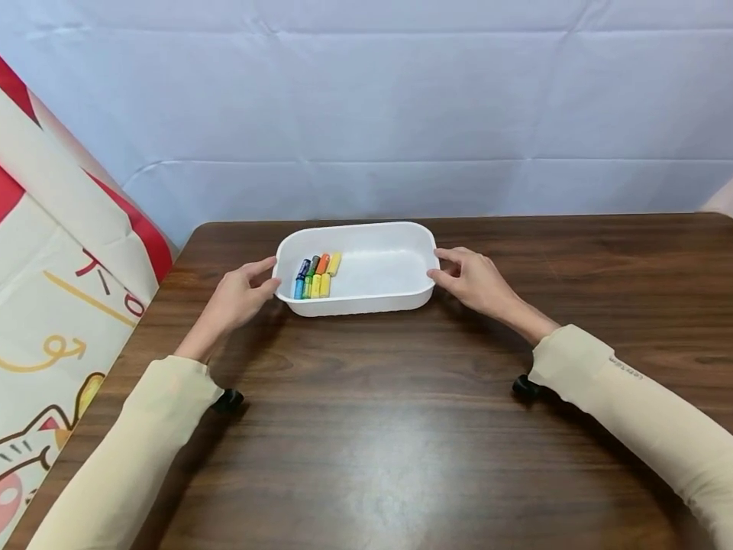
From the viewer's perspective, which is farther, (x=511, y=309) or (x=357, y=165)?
(x=357, y=165)

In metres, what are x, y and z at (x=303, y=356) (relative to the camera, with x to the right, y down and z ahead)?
(-0.089, 0.130, 0.532)

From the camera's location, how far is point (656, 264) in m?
0.549

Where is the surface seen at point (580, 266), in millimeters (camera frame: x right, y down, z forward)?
(349, -16, 568)

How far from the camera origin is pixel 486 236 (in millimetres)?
657

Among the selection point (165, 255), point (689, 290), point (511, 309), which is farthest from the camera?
point (165, 255)

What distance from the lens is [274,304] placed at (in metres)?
0.605

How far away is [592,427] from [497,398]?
0.365ft

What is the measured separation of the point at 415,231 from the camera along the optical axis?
638 millimetres

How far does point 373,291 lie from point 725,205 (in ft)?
2.038

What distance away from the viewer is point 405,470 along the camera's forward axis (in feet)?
1.355

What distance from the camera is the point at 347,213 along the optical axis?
27.45 inches

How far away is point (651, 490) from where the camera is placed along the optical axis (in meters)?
0.365

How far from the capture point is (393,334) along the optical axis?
0.538 meters

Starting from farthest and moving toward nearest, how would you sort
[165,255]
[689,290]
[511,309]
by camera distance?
[165,255] > [689,290] > [511,309]

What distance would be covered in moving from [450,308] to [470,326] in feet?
0.142

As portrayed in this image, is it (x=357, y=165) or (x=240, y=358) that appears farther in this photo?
(x=357, y=165)

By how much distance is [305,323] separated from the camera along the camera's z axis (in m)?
0.571

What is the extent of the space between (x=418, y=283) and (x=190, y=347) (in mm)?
328

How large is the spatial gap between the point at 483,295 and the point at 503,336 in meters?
0.115

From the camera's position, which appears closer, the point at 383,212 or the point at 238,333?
the point at 238,333

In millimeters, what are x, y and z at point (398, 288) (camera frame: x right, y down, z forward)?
(53, 24, 586)

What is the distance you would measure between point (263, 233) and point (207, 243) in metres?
0.106
